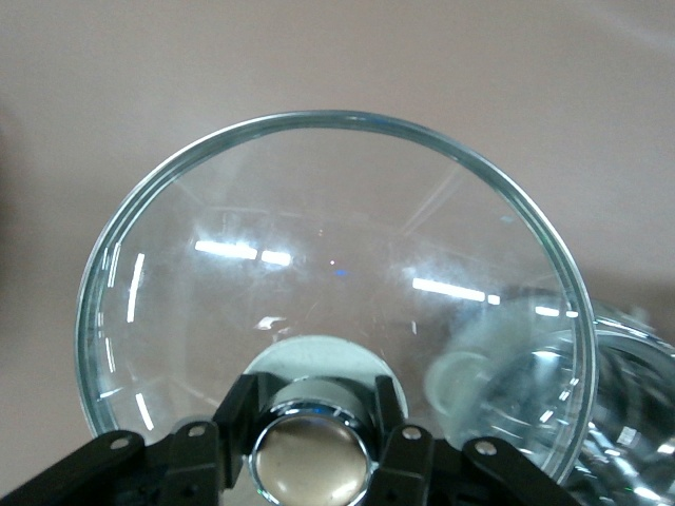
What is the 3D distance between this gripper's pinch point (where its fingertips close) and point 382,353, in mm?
131

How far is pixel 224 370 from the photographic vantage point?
0.251 m

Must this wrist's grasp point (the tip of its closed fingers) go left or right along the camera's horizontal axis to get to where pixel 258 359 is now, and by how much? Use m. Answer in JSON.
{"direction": "left", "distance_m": 0.021}

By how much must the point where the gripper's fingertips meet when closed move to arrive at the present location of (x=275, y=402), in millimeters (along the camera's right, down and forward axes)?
(-11, -14, -28)

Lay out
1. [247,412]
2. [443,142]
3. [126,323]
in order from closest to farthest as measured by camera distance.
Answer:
1. [247,412]
2. [443,142]
3. [126,323]

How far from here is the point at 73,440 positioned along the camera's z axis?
582 mm

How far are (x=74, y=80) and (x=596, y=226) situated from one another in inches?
26.17

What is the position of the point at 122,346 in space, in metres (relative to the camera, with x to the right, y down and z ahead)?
(-0.111, 0.045, 0.206)

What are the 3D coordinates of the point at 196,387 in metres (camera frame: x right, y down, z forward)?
(-0.083, 0.075, 0.236)

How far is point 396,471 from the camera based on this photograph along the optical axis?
0.092 metres

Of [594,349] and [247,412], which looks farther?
[594,349]

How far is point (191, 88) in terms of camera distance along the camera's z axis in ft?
1.637

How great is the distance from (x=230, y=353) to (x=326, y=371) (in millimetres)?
122

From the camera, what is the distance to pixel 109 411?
0.203m

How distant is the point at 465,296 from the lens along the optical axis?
0.845ft

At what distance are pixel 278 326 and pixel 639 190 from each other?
0.449 meters

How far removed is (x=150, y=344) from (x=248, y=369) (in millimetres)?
90

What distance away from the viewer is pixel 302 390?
0.140 m

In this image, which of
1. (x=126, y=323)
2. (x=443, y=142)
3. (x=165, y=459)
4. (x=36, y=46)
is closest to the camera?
(x=165, y=459)

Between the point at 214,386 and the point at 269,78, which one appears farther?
the point at 269,78

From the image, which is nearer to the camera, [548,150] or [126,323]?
[126,323]

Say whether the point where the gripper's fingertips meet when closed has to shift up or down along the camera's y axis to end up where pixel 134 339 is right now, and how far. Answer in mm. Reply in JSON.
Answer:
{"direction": "up", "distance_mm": 20}

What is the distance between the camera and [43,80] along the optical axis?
515 millimetres

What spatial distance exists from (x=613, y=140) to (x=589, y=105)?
0.049 m

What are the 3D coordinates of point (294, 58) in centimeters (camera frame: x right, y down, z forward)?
(-5.5, -23.6, 48.3)

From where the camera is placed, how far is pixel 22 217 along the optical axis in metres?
0.543

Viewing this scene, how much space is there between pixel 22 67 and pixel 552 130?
25.79 inches
